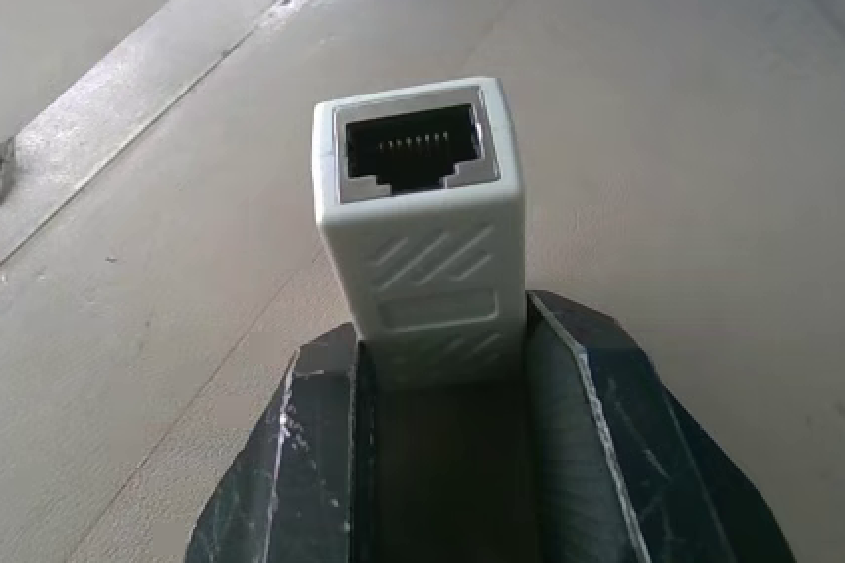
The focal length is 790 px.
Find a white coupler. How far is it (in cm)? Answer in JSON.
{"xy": [416, 233], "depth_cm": 8.0}
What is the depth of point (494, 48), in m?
0.14
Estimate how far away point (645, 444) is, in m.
0.07
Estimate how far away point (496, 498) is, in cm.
9.3
